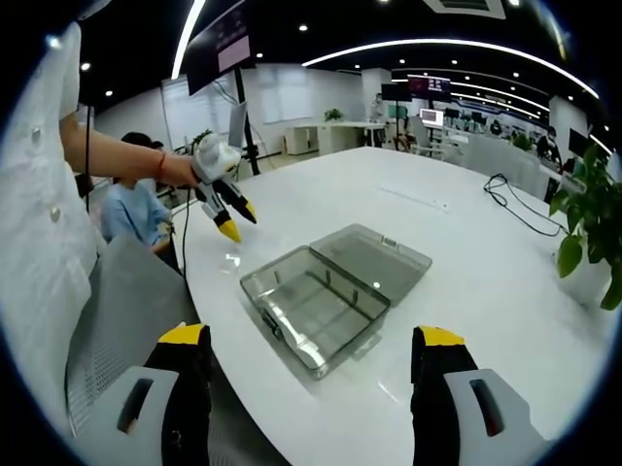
Q: So which is further, the box at pixel [311, 306] or the point at [397, 122]? Return JSON.
A: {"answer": "point at [397, 122]"}
Q: At what distance from the camera does the point at [198, 121] appear? I need it in mm. Return JSON.
A: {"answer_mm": 3776}
Q: Quick sanity check: the point at [327, 93] more than 8900 mm out from the camera? Return JSON.
A: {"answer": false}
Q: In this photo, does the point at [308, 392] lie less than 400 mm from the point the shot was taken from? Return JSON.
A: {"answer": true}
Q: distance camera the point at [447, 350]
I need it in mm. Return JSON.
A: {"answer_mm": 93}
Q: Roughly how far is the box at pixel [311, 306] from the point at [418, 158] in the actual scene? I need it in mm. Return JSON.
A: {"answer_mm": 1004}
Q: Tell me the distance between the camera and the point at [418, 158]. I need it in mm. Return JSON.
A: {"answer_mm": 926}
Q: What's the camera's distance to the point at [206, 337]? I need it in mm. Return JSON.
A: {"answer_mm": 124}
